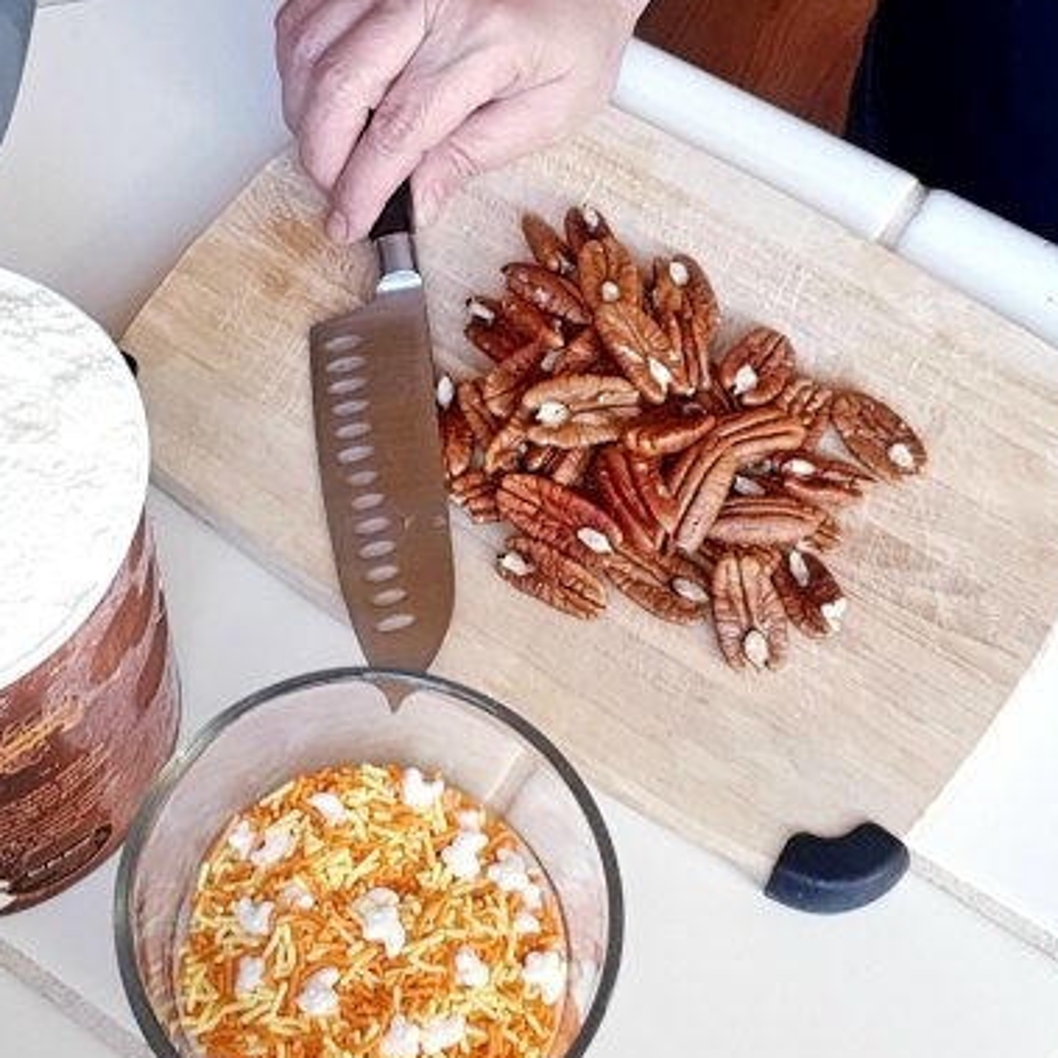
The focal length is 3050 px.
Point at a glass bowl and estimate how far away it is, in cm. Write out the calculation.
Pixel: (417, 763)
Endpoints: (115, 903), (618, 897)
Span in pixels = √((618 − 115)² + (903 − 897)²) = 503 px
Physical span ≈ 12.7 cm
Distance = focal length × physical span / span in pixels = 3050 × 12.7 / 503 = 77.0 cm
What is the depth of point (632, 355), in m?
0.881
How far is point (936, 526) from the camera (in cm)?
85.9
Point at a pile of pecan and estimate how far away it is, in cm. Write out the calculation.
Pixel: (660, 445)
Endpoints: (470, 311), (844, 601)
Span in pixels = √((844 − 470)² + (601 − 311)²) = 473 px
Physical span ≈ 13.5 cm
Distance = focal length × physical span / span in pixels = 3050 × 13.5 / 473 = 87.1 cm
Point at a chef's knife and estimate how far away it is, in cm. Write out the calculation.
Pixel: (386, 459)
Endpoints: (392, 196), (397, 665)
Span in pixels = √((397 − 392)² + (665 − 196)²) = 469 px
Physical span ≈ 13.4 cm
Distance = focal length × physical span / span in pixels = 3050 × 13.4 / 469 = 87.1 cm
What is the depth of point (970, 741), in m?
0.813
